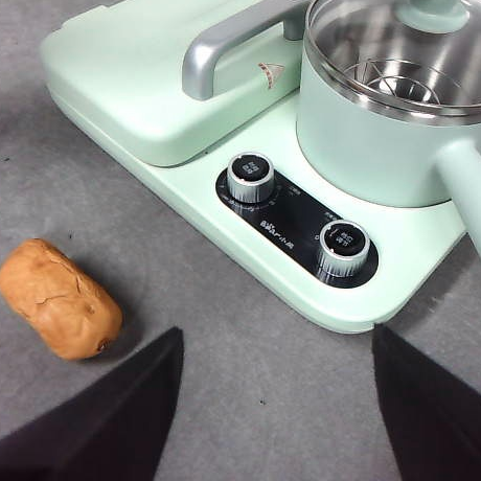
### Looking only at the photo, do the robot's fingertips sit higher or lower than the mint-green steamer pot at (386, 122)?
Lower.

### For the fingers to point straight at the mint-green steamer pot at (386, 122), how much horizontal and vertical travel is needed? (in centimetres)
7 centimeters right / 3 centimeters up.

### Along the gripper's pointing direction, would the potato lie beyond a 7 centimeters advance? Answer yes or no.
Yes.

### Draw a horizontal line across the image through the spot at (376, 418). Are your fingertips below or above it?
Above.

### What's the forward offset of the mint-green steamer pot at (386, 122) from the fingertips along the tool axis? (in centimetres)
Around 19 centimeters.

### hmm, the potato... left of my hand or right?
Left.

